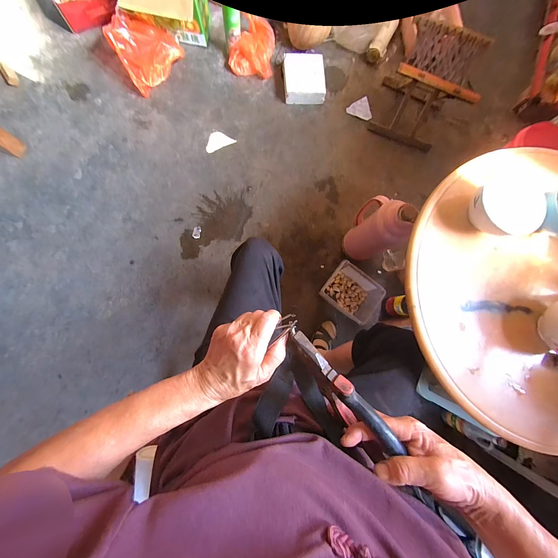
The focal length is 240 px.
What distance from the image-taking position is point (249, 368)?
0.830ft

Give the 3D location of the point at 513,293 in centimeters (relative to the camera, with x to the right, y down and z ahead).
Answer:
(47.0, 3.0, 48.7)

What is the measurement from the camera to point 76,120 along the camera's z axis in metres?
0.932

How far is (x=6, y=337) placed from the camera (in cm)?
83.5

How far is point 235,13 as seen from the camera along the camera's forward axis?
870 mm

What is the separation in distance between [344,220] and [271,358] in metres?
0.855

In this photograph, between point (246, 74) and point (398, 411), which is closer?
point (398, 411)

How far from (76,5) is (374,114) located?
1.182 metres

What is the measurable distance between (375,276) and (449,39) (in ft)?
2.664

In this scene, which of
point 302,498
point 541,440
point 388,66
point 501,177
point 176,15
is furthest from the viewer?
point 388,66

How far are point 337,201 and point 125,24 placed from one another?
0.989m

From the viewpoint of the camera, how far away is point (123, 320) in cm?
89.7

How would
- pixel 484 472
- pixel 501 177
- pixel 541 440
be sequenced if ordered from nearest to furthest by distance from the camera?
pixel 484 472, pixel 541 440, pixel 501 177

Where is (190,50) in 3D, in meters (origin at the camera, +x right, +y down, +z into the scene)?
(-0.361, -0.927, 0.988)

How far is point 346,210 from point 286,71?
1.980 ft

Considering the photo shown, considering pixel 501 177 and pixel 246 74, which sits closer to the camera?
pixel 501 177

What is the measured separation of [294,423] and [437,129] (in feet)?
4.278

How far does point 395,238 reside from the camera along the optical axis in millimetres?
704

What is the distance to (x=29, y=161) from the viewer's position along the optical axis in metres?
0.921

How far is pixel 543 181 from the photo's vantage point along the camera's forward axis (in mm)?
465

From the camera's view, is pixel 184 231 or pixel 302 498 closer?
pixel 302 498

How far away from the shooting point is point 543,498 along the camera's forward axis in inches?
26.76

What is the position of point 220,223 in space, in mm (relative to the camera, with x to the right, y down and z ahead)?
(-229, -219, 959)
